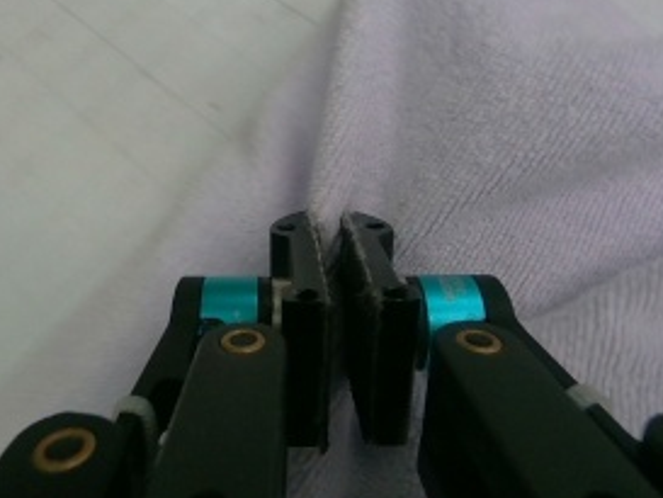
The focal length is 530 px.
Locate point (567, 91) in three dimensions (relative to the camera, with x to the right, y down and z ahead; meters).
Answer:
(0.062, -0.042, 0.147)

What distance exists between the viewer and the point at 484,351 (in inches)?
2.81

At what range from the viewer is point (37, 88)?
0.511ft

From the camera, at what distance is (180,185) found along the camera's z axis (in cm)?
14.5

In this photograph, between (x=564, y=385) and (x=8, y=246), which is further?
(x=8, y=246)

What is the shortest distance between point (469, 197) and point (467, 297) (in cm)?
5.0

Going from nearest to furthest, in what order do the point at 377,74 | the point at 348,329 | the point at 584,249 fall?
the point at 348,329 → the point at 584,249 → the point at 377,74

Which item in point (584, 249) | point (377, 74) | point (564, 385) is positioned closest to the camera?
point (564, 385)

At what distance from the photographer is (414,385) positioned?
0.086 m

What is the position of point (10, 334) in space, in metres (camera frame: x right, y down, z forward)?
(-0.083, 0.022, 0.128)

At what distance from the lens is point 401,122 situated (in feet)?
0.487

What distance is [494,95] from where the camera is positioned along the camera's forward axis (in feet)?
0.484

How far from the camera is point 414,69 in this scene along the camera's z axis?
159 millimetres

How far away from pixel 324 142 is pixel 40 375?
0.093 meters

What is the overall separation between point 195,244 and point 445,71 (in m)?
0.088

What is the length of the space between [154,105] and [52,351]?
0.077m

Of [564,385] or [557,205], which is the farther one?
[557,205]

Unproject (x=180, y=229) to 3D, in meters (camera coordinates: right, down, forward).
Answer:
(-0.041, -0.005, 0.138)

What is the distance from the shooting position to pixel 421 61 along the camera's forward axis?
16.1 cm

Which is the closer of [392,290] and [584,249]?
[392,290]

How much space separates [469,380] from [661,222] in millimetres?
84

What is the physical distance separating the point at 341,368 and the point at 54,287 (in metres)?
0.082

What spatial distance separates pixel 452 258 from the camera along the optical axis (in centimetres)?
12.0
